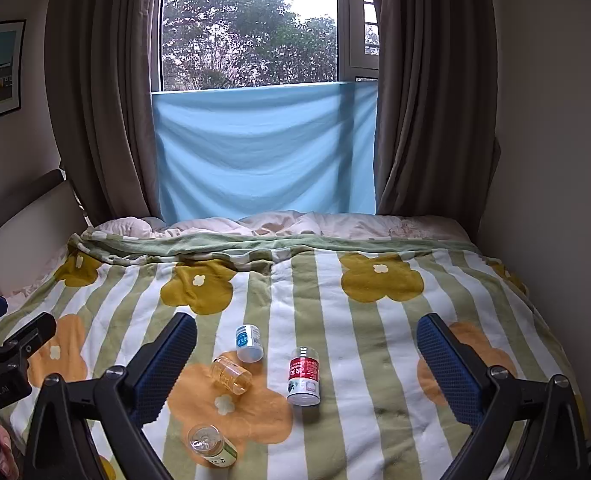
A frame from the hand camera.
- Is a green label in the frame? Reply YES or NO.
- YES
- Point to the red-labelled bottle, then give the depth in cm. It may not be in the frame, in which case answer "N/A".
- (304, 375), 45.3 centimeters
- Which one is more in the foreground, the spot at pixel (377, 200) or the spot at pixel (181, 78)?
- The spot at pixel (181, 78)
